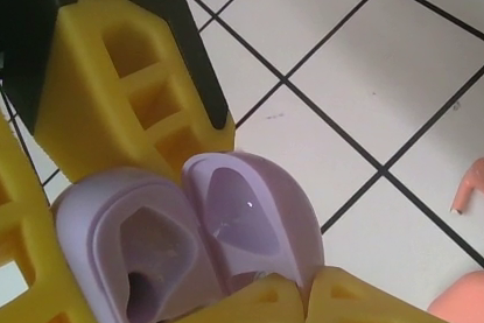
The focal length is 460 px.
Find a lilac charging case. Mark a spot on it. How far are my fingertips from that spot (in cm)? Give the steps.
Where the fingertips would meet: at (306, 298), depth ≈ 9.3 cm
Lilac charging case: at (154, 248), depth ≈ 8.2 cm
Forward = object depth - fingertip depth = 8.2 - 9.3 = -1.1 cm
Right of the fingertips ≈ -2.7 cm
Down from the fingertips ≈ -1.3 cm
Straight-line distance = √(forward² + right² + down²) = √((-1.1)² + (-2.7)² + (-1.3)²) = 3.2 cm
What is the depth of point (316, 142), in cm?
29.1
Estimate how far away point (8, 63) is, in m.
0.101
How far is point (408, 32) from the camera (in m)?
0.298
